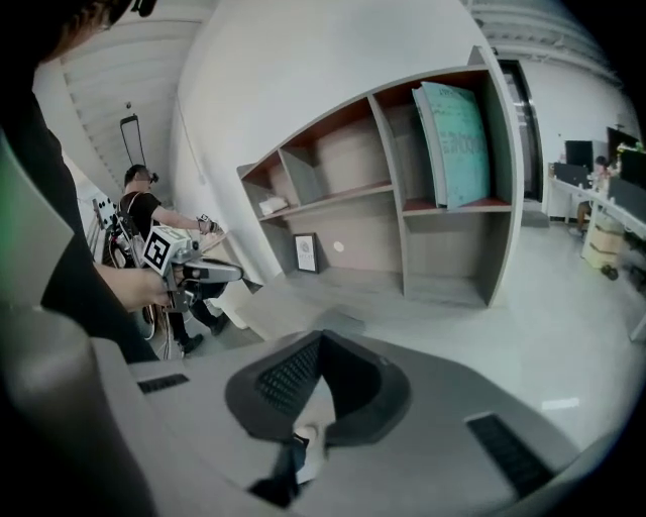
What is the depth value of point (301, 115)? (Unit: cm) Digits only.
42.6
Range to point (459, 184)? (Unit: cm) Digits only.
23.2
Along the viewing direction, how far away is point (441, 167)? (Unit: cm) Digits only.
22.8
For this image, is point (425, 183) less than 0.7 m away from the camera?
yes
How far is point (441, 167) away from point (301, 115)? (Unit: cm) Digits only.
49.3
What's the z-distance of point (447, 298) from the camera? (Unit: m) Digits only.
0.377
